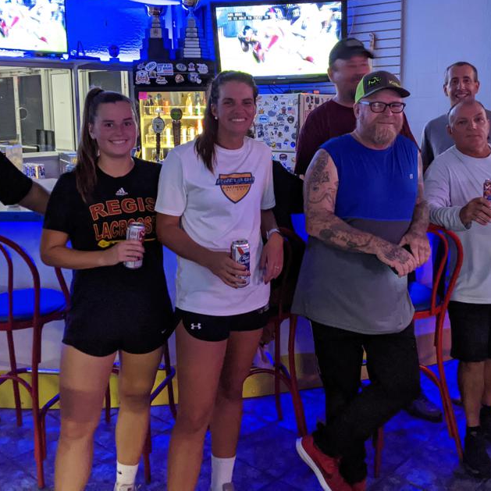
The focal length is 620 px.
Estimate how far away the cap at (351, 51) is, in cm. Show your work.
Edge pixels: (328, 63), (374, 55)
Real span: about 21.7 cm
Apparent span = sqrt((374 - 328)^2 + (63 - 55)^2) = 47 px
Distance from the camera = focal length * real span / apparent span = 620 * 21.7 / 47 = 286.3 cm
